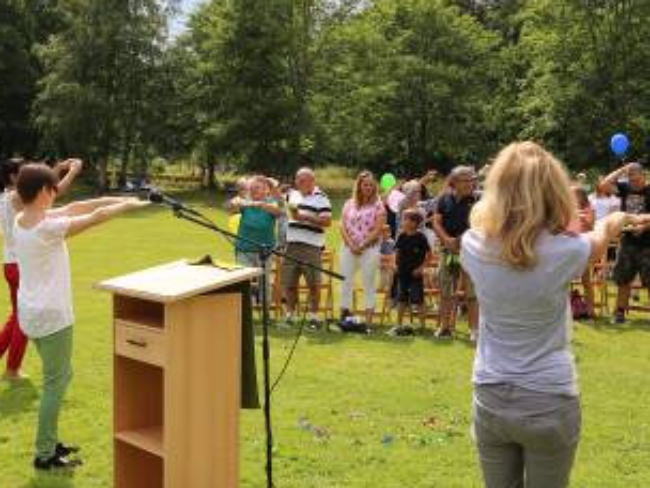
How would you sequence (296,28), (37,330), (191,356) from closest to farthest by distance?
(191,356) → (37,330) → (296,28)

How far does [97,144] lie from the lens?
4305cm

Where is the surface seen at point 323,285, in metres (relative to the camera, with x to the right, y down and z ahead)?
(-0.02, 0.62, 13.08)

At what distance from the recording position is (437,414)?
319 inches

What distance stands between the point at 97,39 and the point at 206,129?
6.77 meters

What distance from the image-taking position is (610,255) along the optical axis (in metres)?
14.8

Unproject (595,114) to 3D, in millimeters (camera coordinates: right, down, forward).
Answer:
(13840, -6629, 45244)

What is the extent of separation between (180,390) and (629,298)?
9.91m

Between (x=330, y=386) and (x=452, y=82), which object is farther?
(x=452, y=82)

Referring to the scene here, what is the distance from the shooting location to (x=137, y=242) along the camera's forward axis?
24284mm

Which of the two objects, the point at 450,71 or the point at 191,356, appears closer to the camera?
the point at 191,356

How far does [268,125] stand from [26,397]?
36.3m

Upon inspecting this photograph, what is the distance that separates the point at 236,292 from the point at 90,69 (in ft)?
129

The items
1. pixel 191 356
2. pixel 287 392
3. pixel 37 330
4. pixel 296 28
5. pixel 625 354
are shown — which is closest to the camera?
pixel 191 356

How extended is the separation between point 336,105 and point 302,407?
3945 cm

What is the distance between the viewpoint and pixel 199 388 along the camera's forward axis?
17.0ft

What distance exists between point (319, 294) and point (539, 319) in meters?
8.86

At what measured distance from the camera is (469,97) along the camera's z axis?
52.4 meters

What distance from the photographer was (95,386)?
8992 mm

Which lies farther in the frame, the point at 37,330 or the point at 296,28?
the point at 296,28

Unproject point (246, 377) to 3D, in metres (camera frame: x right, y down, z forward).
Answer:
(-0.48, 0.83, 5.48)

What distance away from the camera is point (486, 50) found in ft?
177

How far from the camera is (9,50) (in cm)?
4710
